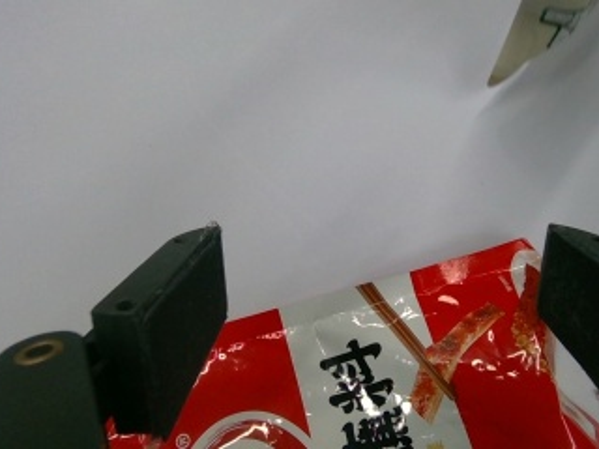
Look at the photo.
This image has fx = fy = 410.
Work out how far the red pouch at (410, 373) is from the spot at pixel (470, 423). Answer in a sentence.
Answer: The red pouch at (410, 373) and the spot at pixel (470, 423) are 0.027 metres apart.
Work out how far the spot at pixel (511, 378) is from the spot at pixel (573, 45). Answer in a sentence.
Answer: The spot at pixel (511, 378) and the spot at pixel (573, 45) are 0.197 metres apart.
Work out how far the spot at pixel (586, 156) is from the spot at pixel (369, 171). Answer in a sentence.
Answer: The spot at pixel (586, 156) and the spot at pixel (369, 171) are 0.112 metres apart.
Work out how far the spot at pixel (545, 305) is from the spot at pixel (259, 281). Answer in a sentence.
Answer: The spot at pixel (545, 305) and the spot at pixel (259, 281) are 0.127 metres apart.
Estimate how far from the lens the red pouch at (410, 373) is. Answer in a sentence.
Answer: The image puts the red pouch at (410, 373) at a depth of 0.154 metres.
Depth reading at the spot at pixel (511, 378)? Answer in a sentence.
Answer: The camera's distance to the spot at pixel (511, 378) comes out to 0.142 metres.
